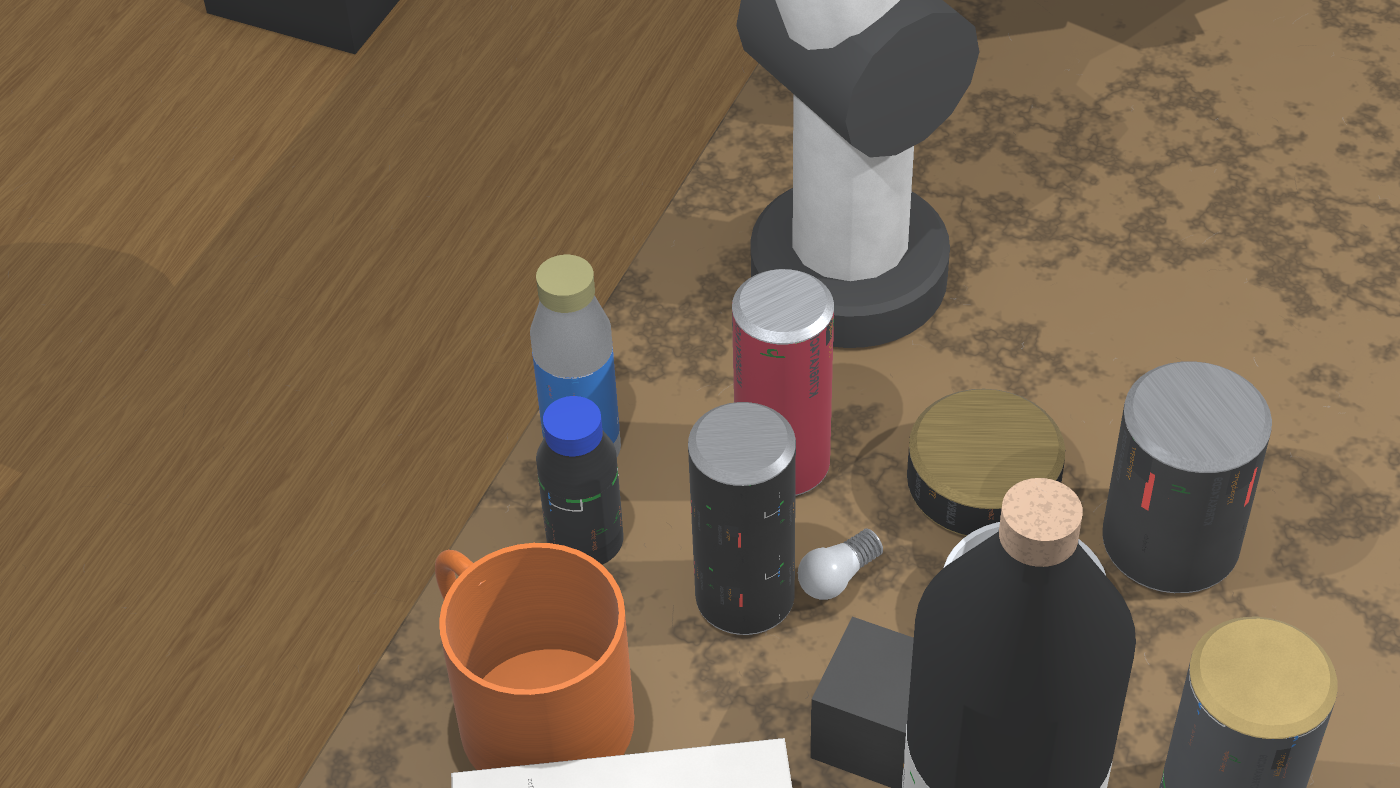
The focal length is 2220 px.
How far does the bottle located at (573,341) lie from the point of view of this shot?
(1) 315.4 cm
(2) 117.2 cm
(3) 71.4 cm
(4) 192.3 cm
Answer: 2
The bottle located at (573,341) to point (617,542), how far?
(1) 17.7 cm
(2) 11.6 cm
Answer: 2
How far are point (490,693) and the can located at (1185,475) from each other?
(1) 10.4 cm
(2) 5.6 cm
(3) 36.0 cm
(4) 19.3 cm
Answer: 3
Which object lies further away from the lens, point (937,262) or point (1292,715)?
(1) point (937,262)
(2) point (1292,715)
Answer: 1
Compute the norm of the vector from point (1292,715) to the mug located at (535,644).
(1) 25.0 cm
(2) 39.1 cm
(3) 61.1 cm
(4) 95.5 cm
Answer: 2
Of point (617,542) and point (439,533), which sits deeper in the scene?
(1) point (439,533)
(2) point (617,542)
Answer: 1
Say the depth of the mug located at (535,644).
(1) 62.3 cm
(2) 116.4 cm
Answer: 2
